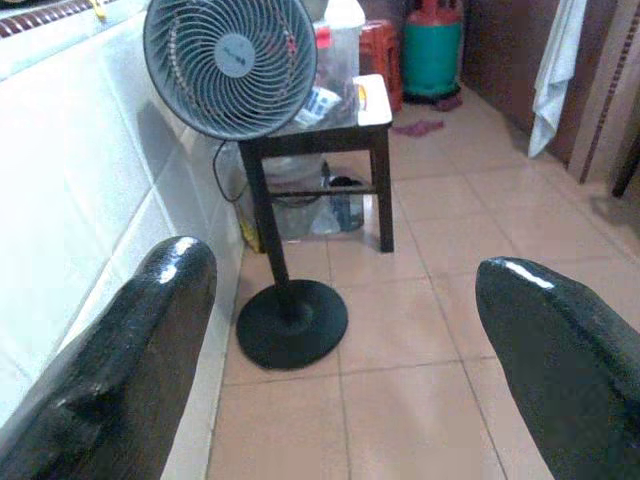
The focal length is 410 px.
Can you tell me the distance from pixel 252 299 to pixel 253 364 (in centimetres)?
18.8

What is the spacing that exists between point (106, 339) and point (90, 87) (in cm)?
59.3

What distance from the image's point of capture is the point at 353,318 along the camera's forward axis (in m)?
1.01

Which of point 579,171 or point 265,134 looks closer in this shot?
point 265,134

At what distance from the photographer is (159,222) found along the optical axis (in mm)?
689

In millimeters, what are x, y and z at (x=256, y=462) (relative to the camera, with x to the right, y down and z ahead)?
(-127, 431, 776)

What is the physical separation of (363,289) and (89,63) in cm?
77.6

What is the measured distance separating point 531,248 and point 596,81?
55.7 centimetres

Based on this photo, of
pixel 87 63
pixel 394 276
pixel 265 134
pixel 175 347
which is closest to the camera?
pixel 175 347

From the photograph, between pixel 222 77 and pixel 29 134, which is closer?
pixel 29 134

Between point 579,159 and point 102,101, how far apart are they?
54.85 inches

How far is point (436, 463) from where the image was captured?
2.452ft

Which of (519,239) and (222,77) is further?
(519,239)

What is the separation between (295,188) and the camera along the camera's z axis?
44.76 inches

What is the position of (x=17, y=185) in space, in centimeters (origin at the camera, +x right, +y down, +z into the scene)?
(-29.4, -5.1, 39.1)

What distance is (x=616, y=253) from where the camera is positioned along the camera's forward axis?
109.3cm

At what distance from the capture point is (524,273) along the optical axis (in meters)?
0.09

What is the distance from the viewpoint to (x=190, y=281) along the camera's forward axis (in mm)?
84

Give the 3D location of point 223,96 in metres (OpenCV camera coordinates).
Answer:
(-0.151, -0.217, 0.619)

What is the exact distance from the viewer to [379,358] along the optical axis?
918mm

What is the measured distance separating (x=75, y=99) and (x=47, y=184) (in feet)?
0.44

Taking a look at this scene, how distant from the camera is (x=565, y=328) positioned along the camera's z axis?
0.07 meters

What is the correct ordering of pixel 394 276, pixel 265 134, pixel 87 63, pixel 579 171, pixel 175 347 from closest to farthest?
pixel 175 347
pixel 87 63
pixel 265 134
pixel 394 276
pixel 579 171
